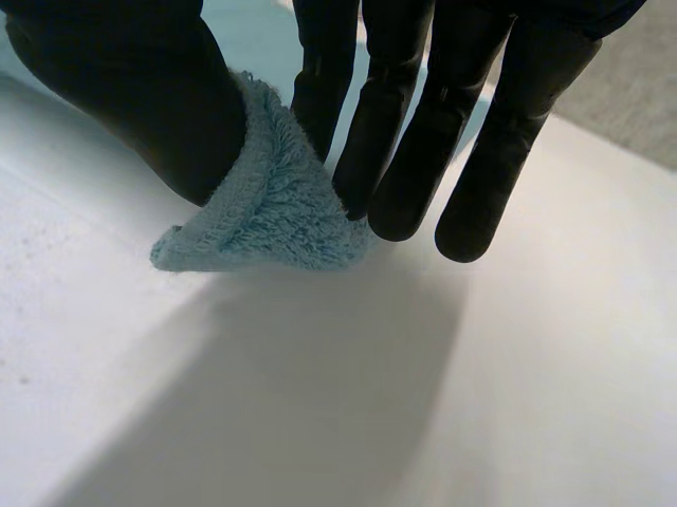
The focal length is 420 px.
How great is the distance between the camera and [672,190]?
454mm

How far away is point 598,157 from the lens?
46.7cm

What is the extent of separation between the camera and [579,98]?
0.536 m

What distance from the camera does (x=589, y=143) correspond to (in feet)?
1.674

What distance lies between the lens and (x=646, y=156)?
53.6cm

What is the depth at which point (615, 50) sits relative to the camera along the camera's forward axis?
0.497 metres

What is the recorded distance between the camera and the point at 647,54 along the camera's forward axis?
0.487m
